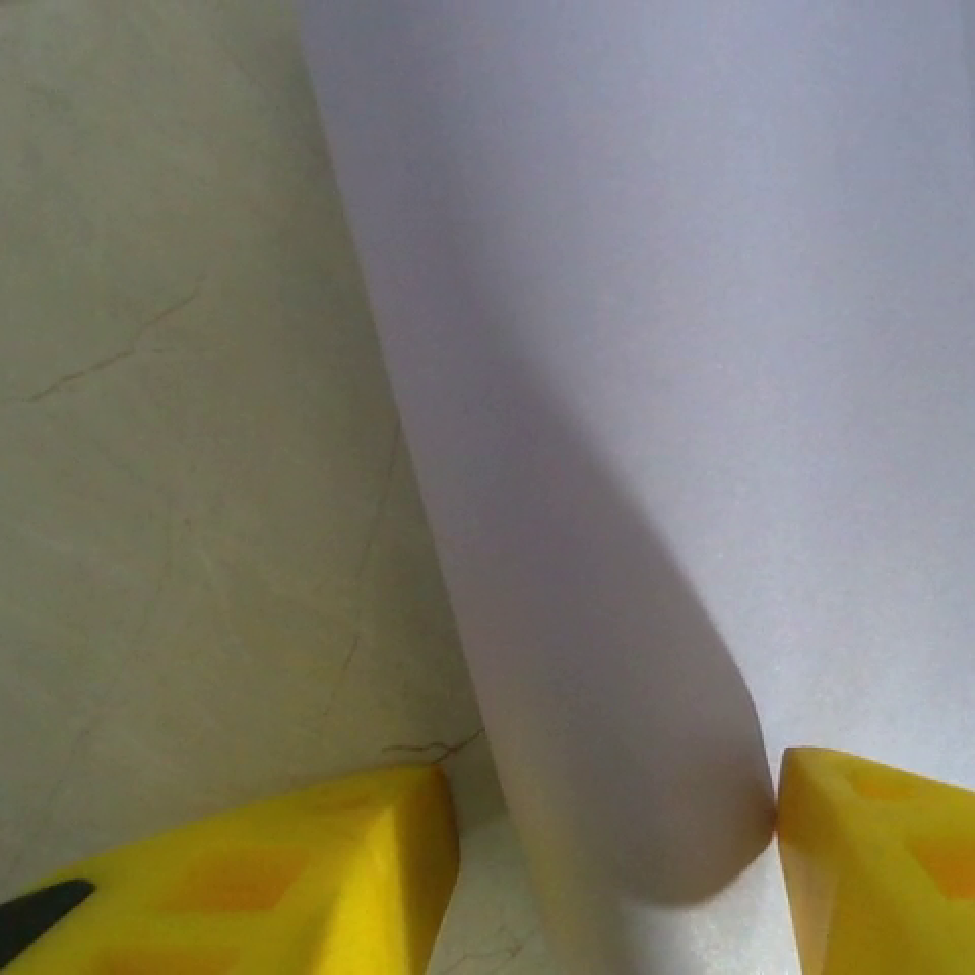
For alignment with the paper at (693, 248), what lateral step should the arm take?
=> 1.0 cm right
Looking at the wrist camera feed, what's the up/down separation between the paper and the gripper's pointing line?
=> 5.7 cm up
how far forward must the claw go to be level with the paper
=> 2.4 cm
